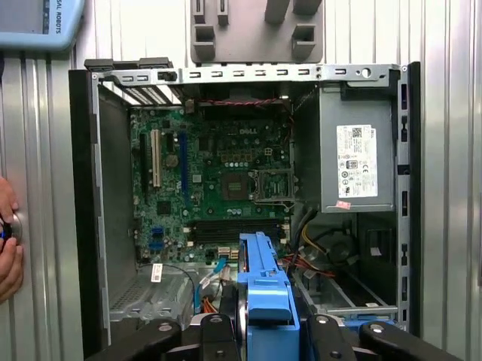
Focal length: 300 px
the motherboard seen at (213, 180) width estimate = 10 in.
